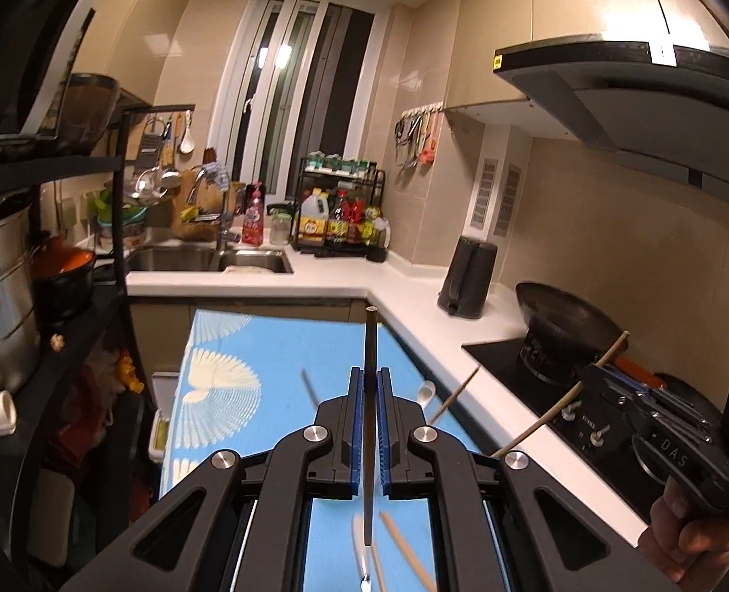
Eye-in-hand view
farther from viewpoint the black kettle vs pixel x=261, y=265 = pixel x=261, y=265
black shelf rack in view = Yes
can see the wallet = No
